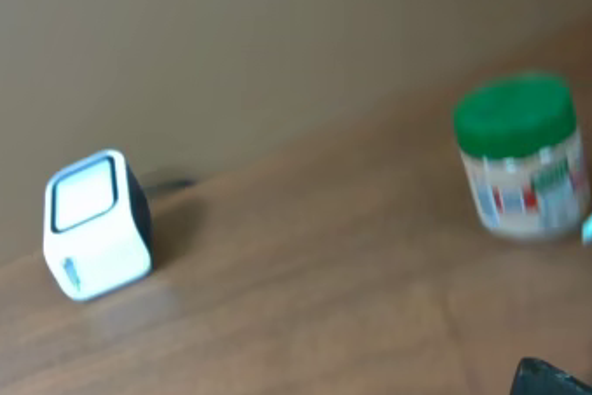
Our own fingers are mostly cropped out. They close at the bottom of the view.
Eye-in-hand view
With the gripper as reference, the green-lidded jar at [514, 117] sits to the right.
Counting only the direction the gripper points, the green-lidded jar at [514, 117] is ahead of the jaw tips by 9.2in.
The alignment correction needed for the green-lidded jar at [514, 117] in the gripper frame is 6.1in right and 1.2in down.
